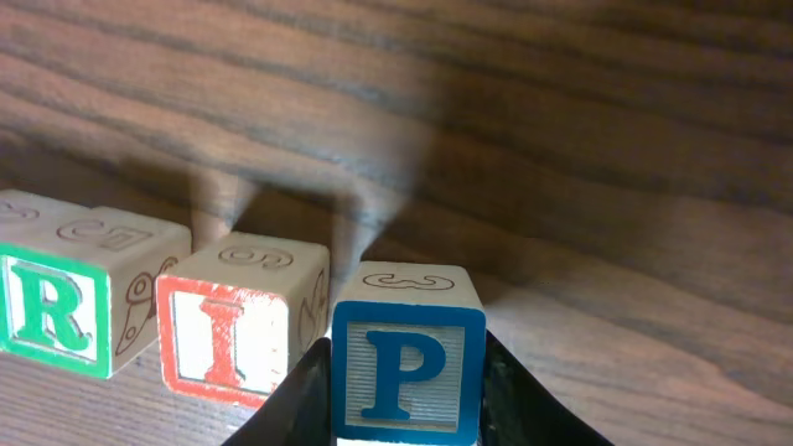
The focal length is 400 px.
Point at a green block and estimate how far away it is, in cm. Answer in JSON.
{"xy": [53, 286], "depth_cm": 8.9}
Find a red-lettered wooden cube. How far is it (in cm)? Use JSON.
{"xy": [243, 292], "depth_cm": 8.2}
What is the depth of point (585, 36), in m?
0.087
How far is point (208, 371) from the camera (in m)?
0.089
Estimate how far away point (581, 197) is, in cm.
9.7
